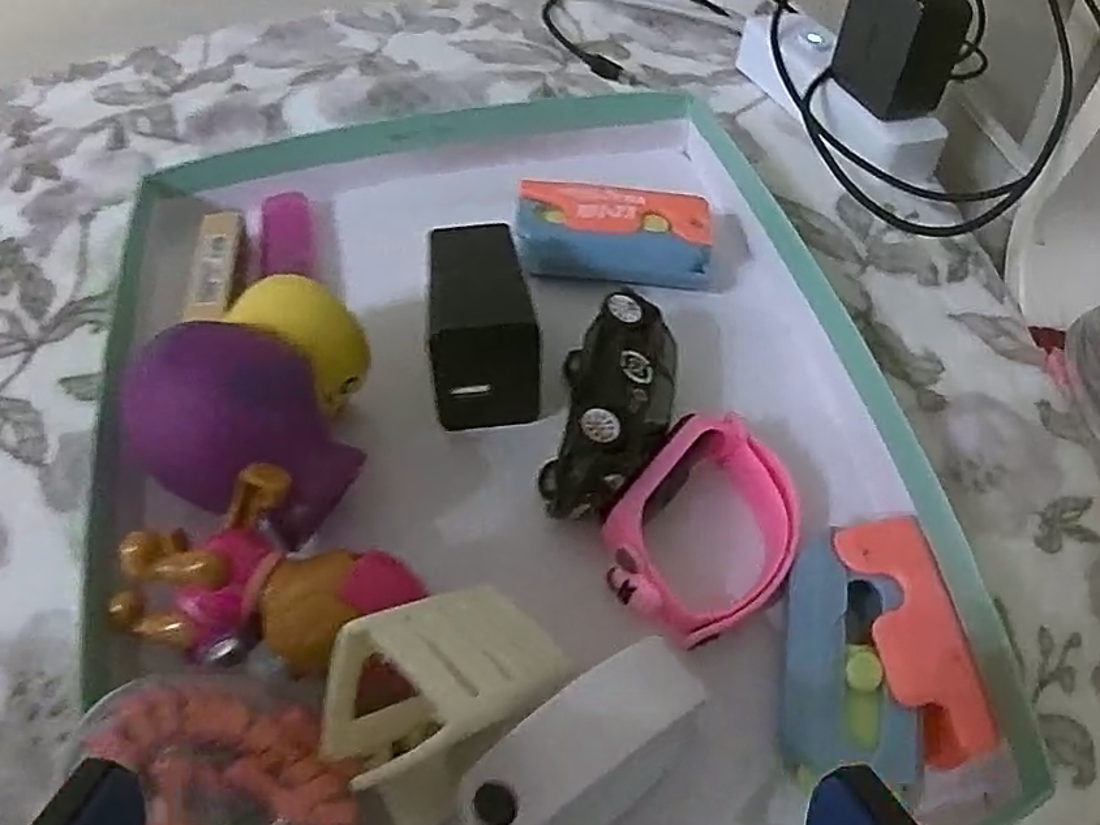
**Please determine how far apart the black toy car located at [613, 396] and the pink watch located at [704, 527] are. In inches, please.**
roughly 2 inches

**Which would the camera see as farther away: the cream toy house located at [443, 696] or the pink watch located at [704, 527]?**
the pink watch

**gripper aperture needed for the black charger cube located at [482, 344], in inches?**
roughly 1 inch

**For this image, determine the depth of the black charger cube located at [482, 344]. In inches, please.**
roughly 8 inches

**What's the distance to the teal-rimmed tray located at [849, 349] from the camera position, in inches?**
roughly 9 inches

